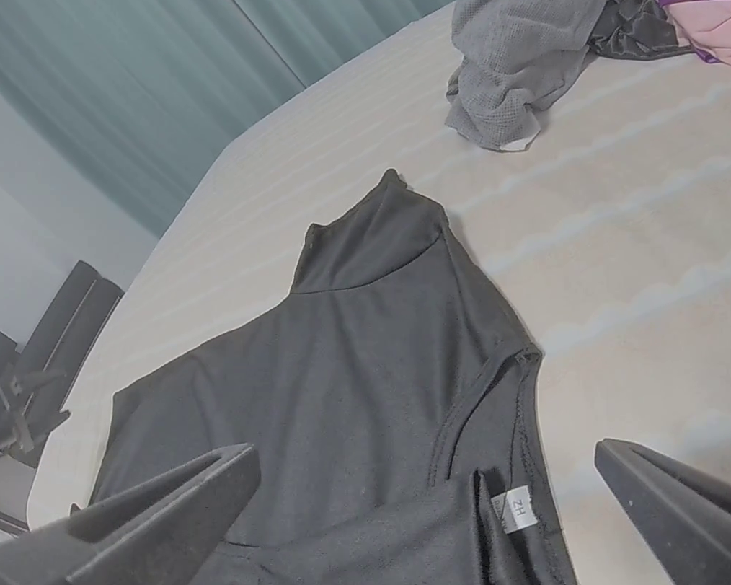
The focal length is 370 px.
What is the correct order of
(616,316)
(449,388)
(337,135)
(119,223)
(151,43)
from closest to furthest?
1. (616,316)
2. (449,388)
3. (337,135)
4. (151,43)
5. (119,223)

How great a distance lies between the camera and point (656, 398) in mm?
145

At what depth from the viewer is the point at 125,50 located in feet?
4.749

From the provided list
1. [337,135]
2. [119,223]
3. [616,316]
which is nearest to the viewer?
[616,316]

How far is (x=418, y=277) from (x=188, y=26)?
176.2cm

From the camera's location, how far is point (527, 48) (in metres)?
0.296

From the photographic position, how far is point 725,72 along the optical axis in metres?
0.199

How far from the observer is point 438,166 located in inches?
14.74

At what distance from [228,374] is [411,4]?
144.3 centimetres

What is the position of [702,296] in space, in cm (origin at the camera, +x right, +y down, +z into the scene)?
(17.8, 0.5, 15.1)

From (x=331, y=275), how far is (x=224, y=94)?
1.661 meters

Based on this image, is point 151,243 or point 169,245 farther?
point 151,243

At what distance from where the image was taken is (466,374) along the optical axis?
0.717ft

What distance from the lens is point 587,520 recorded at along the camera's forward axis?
13.8cm

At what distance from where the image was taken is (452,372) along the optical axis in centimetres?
22.6

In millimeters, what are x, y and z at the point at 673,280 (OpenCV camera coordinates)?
(171, -4, 166)

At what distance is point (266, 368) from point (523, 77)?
0.365 meters

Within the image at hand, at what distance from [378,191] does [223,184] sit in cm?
77.1

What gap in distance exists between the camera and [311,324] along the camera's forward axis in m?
0.340

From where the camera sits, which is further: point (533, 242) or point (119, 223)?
point (119, 223)

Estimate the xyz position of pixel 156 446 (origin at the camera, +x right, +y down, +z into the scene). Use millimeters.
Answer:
(-248, 180, 402)

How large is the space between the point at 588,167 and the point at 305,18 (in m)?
1.493

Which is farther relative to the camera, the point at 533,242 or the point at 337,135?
the point at 337,135
